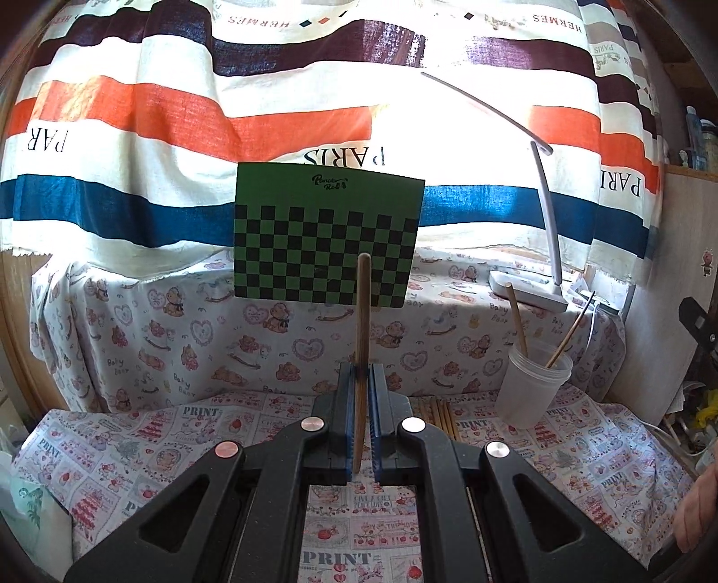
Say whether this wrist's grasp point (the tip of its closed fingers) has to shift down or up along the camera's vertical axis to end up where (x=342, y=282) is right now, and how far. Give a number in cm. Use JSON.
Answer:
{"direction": "up", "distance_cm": 5.1}

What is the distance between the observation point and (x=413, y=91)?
326mm

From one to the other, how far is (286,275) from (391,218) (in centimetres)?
11.2

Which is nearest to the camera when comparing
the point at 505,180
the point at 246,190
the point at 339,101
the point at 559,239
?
the point at 246,190

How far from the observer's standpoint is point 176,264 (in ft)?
0.955

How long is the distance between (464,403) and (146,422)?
447mm

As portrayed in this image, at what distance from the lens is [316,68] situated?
0.226m

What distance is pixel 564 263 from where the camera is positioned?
0.339 meters

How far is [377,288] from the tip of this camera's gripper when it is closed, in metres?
0.151

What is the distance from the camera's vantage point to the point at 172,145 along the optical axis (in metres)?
0.221

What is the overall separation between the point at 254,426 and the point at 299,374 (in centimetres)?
8.6

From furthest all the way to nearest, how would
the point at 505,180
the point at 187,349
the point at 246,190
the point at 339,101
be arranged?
the point at 505,180 > the point at 187,349 > the point at 339,101 > the point at 246,190

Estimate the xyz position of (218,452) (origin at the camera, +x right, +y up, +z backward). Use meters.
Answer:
(-0.039, -0.042, -0.061)

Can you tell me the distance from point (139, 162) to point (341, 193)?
243mm

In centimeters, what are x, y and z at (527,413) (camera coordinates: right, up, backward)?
(22.7, -15.2, -29.5)

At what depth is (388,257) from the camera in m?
0.261

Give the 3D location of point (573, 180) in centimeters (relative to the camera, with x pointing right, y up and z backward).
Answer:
(31.5, 17.3, -28.2)

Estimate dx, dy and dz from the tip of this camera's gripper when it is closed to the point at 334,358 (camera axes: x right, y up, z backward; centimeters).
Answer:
(-2.7, -3.6, -19.2)

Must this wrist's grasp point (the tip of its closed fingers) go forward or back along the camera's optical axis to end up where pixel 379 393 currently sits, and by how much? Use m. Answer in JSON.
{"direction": "back", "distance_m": 0.034}

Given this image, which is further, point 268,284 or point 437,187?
point 437,187

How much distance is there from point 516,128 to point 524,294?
246 mm

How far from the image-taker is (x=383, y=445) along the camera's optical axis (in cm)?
7.3

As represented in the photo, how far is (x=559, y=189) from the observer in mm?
309

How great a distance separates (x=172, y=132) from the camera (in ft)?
0.701

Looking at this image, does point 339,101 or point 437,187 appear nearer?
point 339,101

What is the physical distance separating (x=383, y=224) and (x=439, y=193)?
191 millimetres

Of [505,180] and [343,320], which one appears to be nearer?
[343,320]
